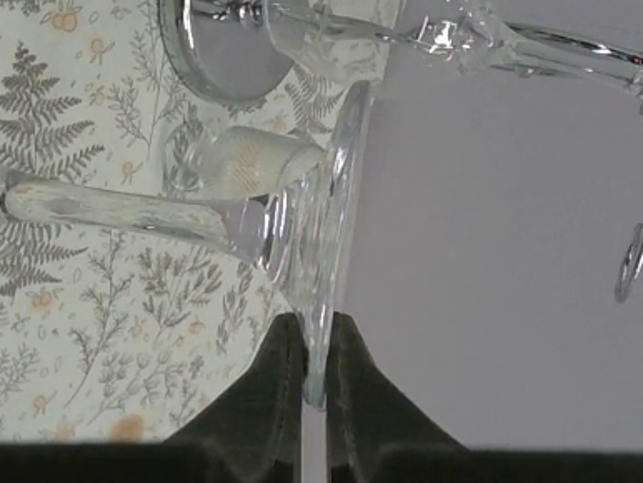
**Could you estimate how far the spot at pixel 60,94 is from the camera? Measure in metres. Number only.**
0.408

**Estimate how far from the lens the spot at pixel 184,160 is. Measure in metres. Number only.**
0.507

**The spot at pixel 210,87 is how far from the camera? Measure in metres. Number only.**
0.490

**Based on this photo, what's the distance between the spot at pixel 137,55 and the spot at pixel 184,160? Measure in metres. Number only.**
0.091

**How far into the scene is the spot at pixel 4,124, counting from the camera? Measure in metres. Number only.**
0.384

